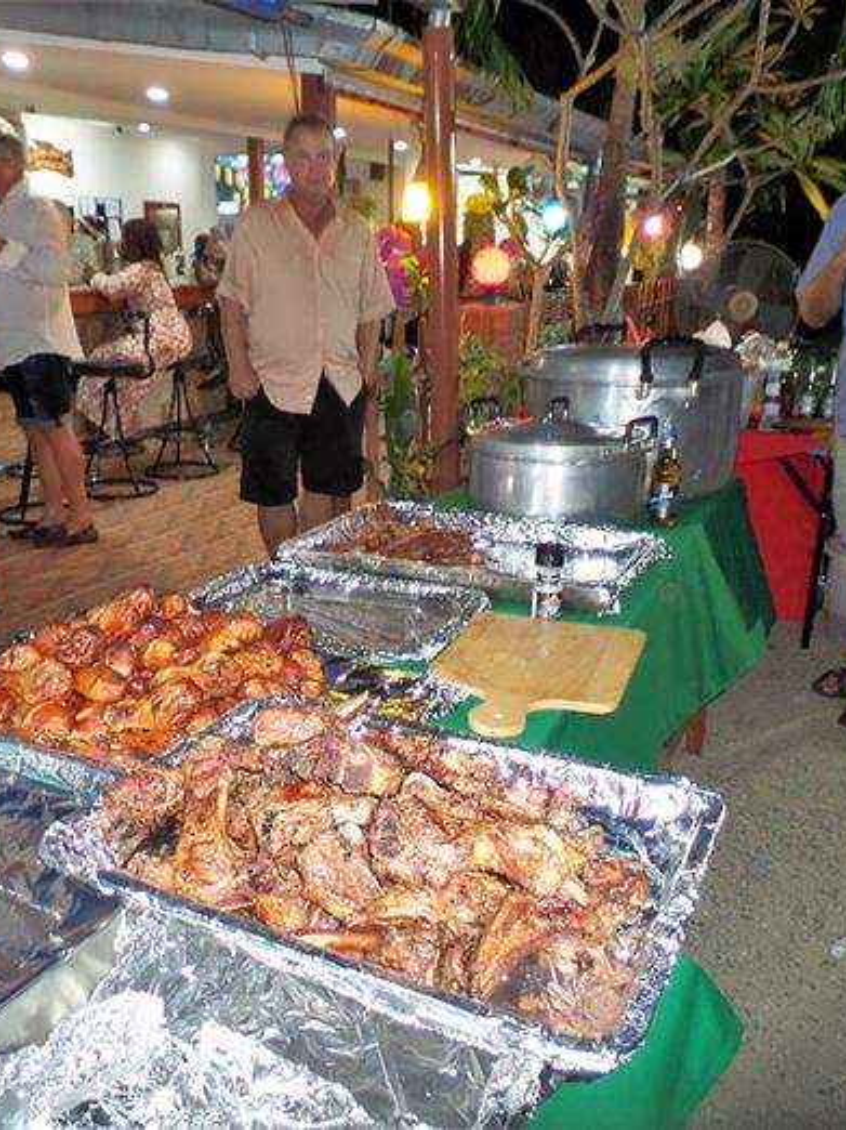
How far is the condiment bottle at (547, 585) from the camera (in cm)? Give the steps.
Endpoints: (549, 541), (546, 619)
True size ≈ 15.4 cm
Size in the image = √((549 - 546)² + (619 - 541)²) = 78 px
Focal length ≈ 990 px
Depth = focal length × true size / size in the image = 990 × 15.4 / 78 = 195.5 cm
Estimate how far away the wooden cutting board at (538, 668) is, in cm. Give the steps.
Endpoints: (430, 667), (625, 690)
True size ≈ 32.8 cm
Size in the image = √((625 - 430)² + (690 - 667)²) = 196 px
Depth = focal length × true size / size in the image = 990 × 32.8 / 196 = 165.7 cm
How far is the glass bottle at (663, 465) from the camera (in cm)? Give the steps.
Endpoints: (672, 418), (661, 525)
True size ≈ 28.7 cm
Size in the image = √((672 - 661)² + (525 - 418)²) = 108 px
Depth = focal length × true size / size in the image = 990 × 28.7 / 108 = 263.1 cm
